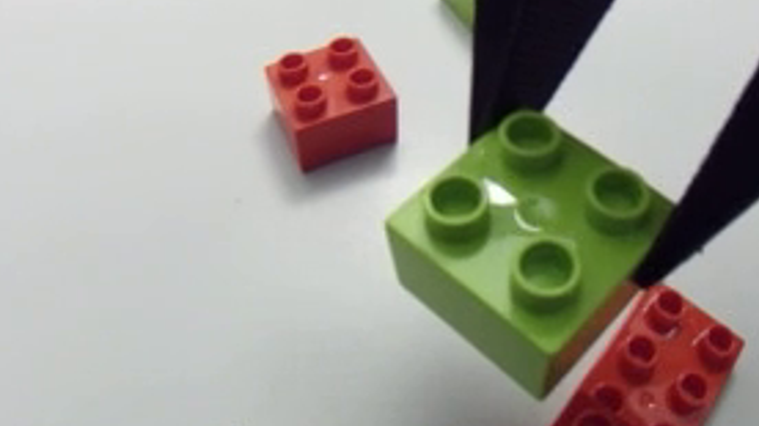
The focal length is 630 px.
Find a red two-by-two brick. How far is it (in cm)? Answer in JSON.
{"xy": [325, 81], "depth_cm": 17.3}
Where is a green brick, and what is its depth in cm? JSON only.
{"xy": [521, 234], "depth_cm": 8.5}
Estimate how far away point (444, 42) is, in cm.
20.9
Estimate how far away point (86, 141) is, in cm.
18.6
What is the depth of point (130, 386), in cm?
14.7
